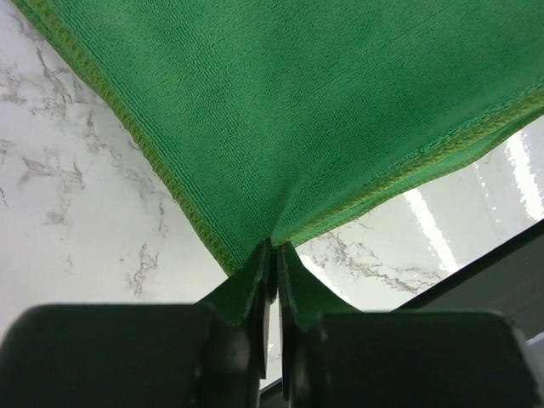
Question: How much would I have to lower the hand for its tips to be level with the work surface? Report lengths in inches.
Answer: The fingertips are 1.9 in off the work surface.

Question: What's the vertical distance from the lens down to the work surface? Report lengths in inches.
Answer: The camera is 6.7 in above the work surface.

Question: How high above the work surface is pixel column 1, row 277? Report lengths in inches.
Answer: Measured up from the work surface, pixel column 1, row 277 is at 0.0 in.

